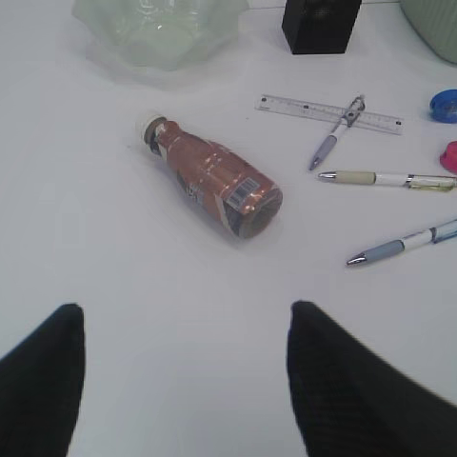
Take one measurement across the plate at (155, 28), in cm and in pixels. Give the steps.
Real size: about 18.7 cm
Opposite edges: (93, 35), (235, 35)
Size in the image = 235 - 93 = 142 px
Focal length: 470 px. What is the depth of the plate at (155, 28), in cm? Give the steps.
Depth = focal length * real size / size in the image = 470 * 18.7 / 142 = 61.9 cm
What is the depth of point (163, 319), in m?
0.380
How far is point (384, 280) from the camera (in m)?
0.407
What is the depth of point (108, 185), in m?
0.468
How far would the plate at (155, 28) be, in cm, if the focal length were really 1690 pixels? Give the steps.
Depth = focal length * real size / size in the image = 1690 * 18.7 / 142 = 222.6 cm
